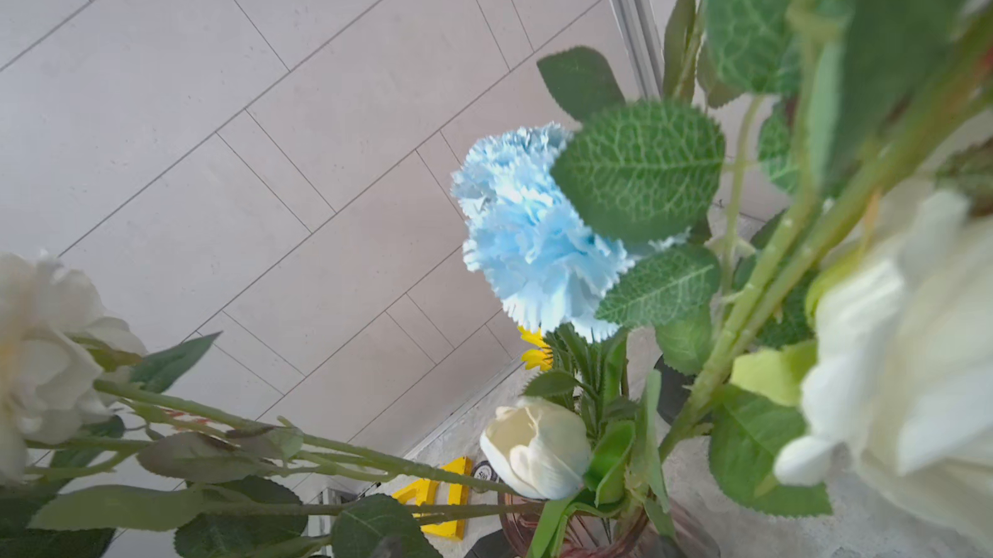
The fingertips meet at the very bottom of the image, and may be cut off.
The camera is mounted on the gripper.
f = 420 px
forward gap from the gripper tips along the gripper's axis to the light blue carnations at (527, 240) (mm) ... 54
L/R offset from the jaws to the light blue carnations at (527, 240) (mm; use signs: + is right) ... -1
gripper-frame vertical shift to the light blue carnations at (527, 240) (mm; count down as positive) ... -49
